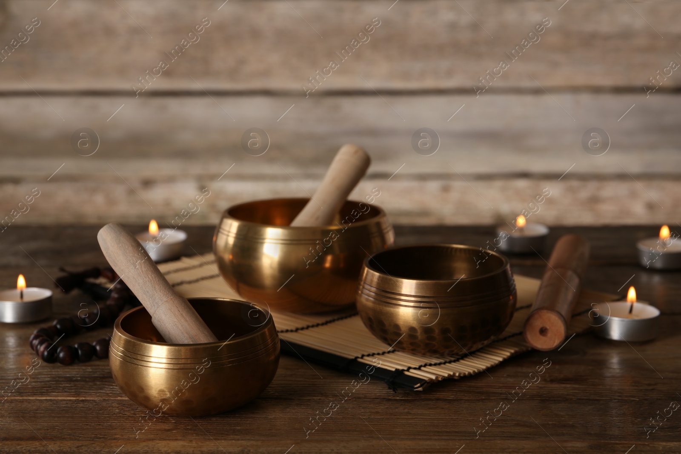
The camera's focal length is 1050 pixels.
Q: quick q: the wooden mallet at (153, 289) under 900 mm from the cam? Write 1 for yes and 0 for no.
A: 1
Q: Along the viewing direction, how far away is the lit tea light candle at (626, 319)?
A: around 608 mm
Q: Tell me the distance between the camera and the golden singing bowl at (298, 253).
A: around 620 mm
Q: how far between the golden singing bowl at (298, 253) and the spot at (490, 304)
A: around 123 mm
Q: Of the spot at (251, 358) and the bamboo mat at (363, 345), which has the smaller depth?
A: the spot at (251, 358)
Q: For this image, is the spot at (130, 255) less than 1000 mm away from the camera? Write 1 for yes and 0 for no.
A: 1
Q: If you stretched a string from the wooden mallet at (153, 289) straight to the bamboo mat at (363, 345), how long would it be?
A: around 127 mm
Q: So is the spot at (490, 304) further from the camera than 1200 mm, would you say? Write 1 for yes and 0 for no.
A: 0
